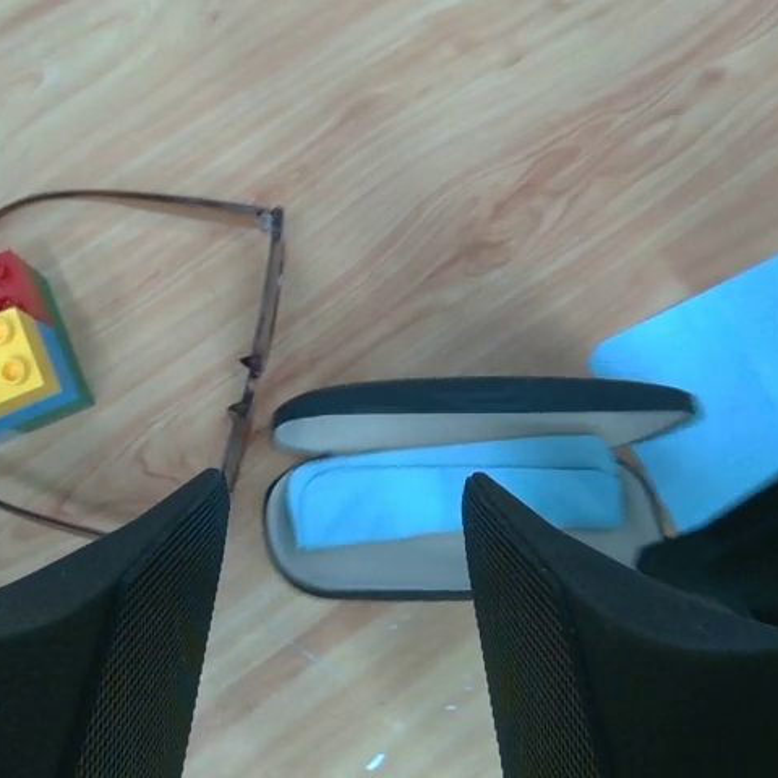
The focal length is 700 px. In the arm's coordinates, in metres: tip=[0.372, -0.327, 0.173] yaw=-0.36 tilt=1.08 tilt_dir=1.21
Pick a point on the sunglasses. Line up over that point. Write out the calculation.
Sunglasses: pixel (271, 292)
Going straight down, the gripper lands at: (341, 510)
Gap right in the image ≈ -0.033 m
Gap up in the image ≈ 0.097 m
Image right, in the arm's axes = (cos(yaw), sin(yaw)) = (cos(-0.36), sin(-0.36)) = (0.936, -0.352)
Image up, in the arm's axes = (-sin(yaw), cos(yaw)) = (0.352, 0.936)
Move = gap right · image right + gap up · image up = -0.033 · (0.936, -0.352) + 0.097 · (0.352, 0.936) = (0.003, 0.102) m
Target = tip + move = (0.372, -0.327) + (0.003, 0.102) = (0.375, -0.225) m
Length of the move = √(0.003² + 0.102²) = 0.102 m
Lined up before the move (within 0.02 m)? 0.102 ≥ 0.02, so no
